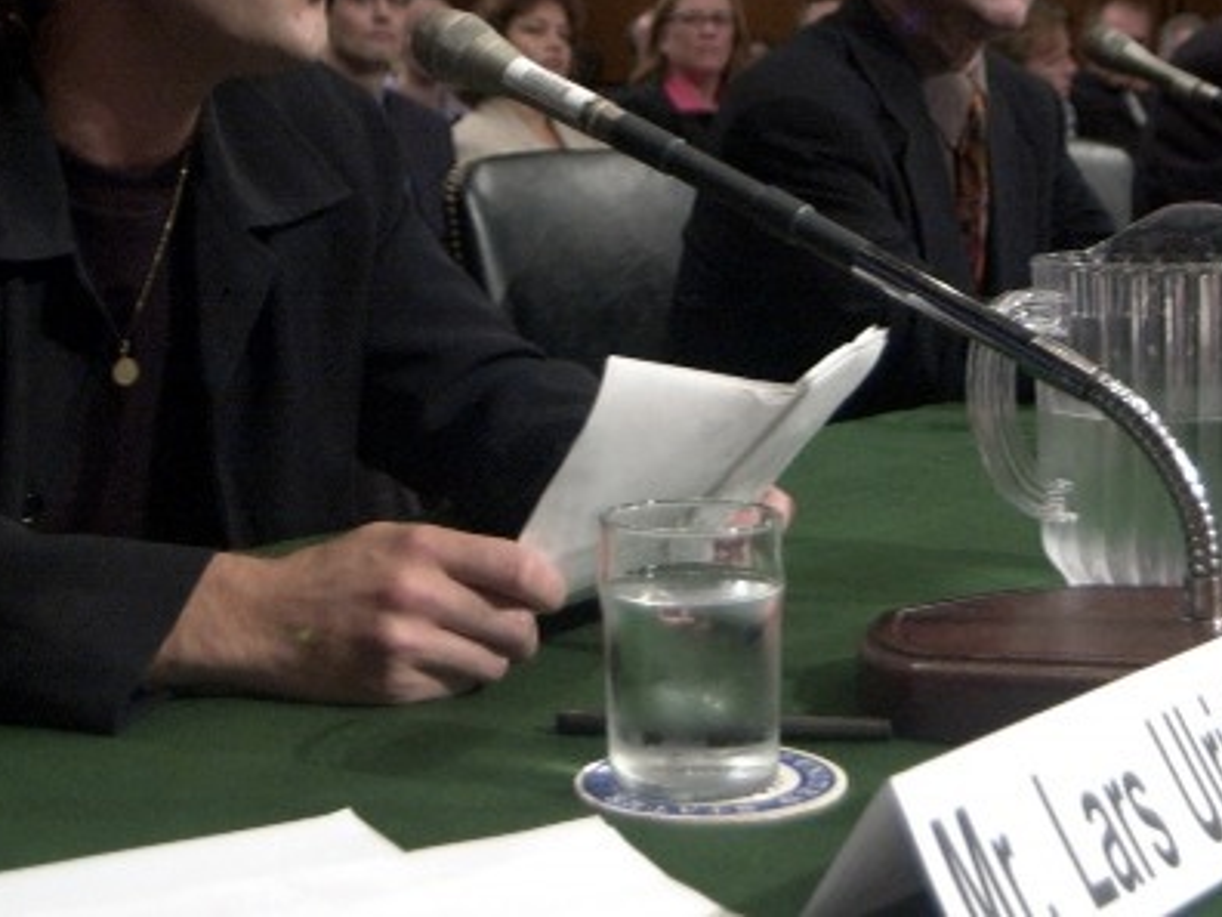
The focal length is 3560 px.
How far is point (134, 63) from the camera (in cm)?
195.9
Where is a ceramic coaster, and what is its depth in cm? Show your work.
Position in the image: (757, 807)
Edge pixels: (581, 798), (843, 788)
Apparent size = √((843 − 581)² + (798 − 788)²) = 262 px
True size ≈ 10.2 cm
Depth = focal length × true size / apparent size = 3560 × 10.2 / 262 = 138.6 cm
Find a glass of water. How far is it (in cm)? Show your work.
Position in the image: (692, 646)
Edge pixels: (689, 501), (695, 801)
Apparent size = √((695 − 689)² + (801 − 501)²) = 300 px
True size ≈ 11.5 cm
Depth = focal length × true size / apparent size = 3560 × 11.5 / 300 = 136.5 cm
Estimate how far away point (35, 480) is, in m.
1.878
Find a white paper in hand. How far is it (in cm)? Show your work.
Position in the image: (683, 443)
Edge pixels: (523, 529), (887, 344)
Apparent size = √((887 − 523)² + (529 − 344)²) = 408 px
True size ≈ 18.0 cm
Depth = focal length × true size / apparent size = 3560 × 18.0 / 408 = 157.1 cm
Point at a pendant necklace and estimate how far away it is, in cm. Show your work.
Position in the image: (152, 276)
Edge pixels: (118, 384), (192, 146)
Apparent size = √((192 − 118)² + (384 − 146)²) = 249 px
True size ≈ 13.3 cm
Depth = focal length × true size / apparent size = 3560 × 13.3 / 249 = 190.2 cm
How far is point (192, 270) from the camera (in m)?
1.934
